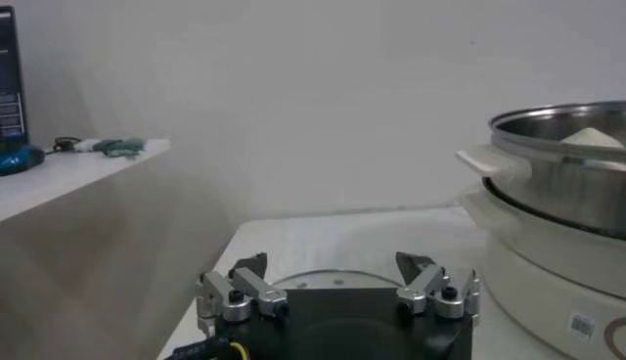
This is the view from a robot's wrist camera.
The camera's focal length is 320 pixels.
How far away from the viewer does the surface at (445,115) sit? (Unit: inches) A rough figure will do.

25 inches

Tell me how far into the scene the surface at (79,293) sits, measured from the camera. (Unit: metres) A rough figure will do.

0.83 metres

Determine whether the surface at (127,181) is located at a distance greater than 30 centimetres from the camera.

yes

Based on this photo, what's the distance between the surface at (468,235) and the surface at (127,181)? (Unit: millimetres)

721 millimetres

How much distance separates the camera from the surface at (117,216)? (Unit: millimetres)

758 millimetres

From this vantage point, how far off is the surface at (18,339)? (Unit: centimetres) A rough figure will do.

89 centimetres

